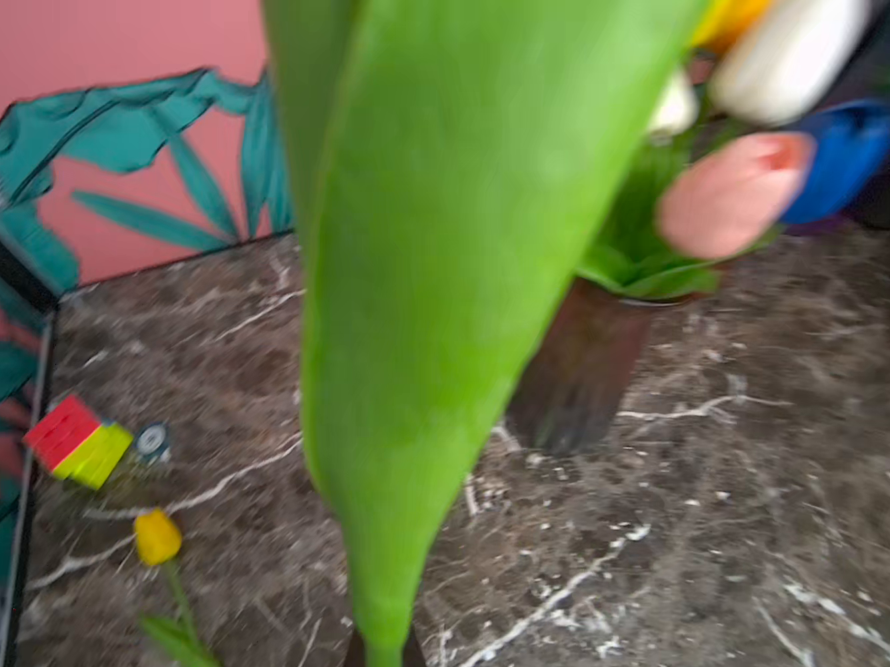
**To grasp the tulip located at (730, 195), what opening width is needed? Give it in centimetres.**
3.1 cm

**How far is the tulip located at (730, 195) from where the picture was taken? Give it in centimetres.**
15.3 cm

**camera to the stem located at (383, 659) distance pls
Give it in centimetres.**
7.9 cm

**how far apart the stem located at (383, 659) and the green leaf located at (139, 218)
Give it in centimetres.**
63.1 cm

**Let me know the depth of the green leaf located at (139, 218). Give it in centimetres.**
57.0 cm

